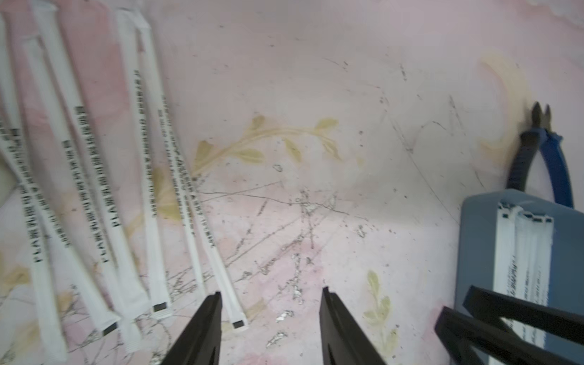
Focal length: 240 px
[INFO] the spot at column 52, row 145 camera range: 164 mm
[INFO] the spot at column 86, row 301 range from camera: 169 mm
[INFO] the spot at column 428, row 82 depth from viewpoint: 315 mm
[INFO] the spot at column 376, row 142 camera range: 278 mm
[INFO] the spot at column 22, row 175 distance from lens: 156 mm
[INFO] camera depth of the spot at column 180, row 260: 195 mm
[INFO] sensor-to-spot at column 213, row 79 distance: 212 mm
